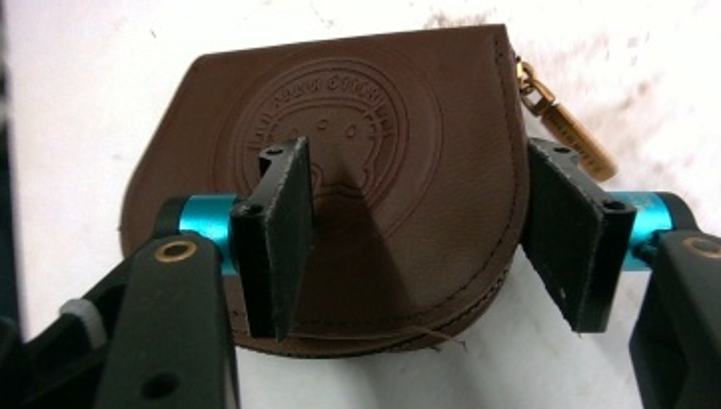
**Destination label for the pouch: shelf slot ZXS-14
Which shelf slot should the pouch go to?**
The pouch should go to shelf slot ZXS-14.

**How far back from the lens is the brown leather coin pouch located at [356, 144]?**
Looks like 3.9 in.

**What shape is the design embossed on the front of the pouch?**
The embossed design is circular.

**what depth is the spot at [524, 192] at**
Roughly 3.4 in from the viewpoint.

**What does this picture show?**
A brown pouch with an embossed round design and a zip pull sits on a pale surface between the two black jaws of a gripper.

